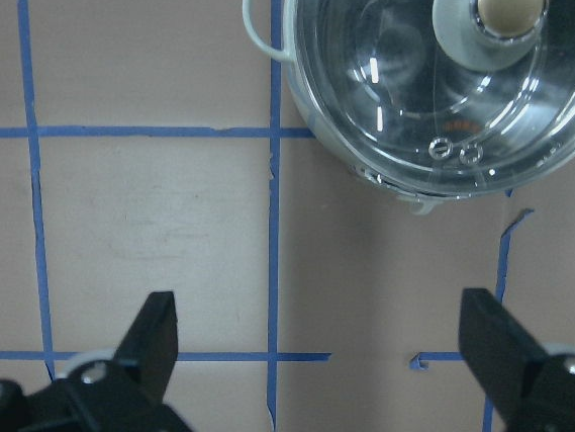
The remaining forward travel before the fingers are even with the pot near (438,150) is 19 centimeters.
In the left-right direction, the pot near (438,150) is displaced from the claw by 9 centimeters right.
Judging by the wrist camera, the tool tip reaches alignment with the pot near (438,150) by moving up.
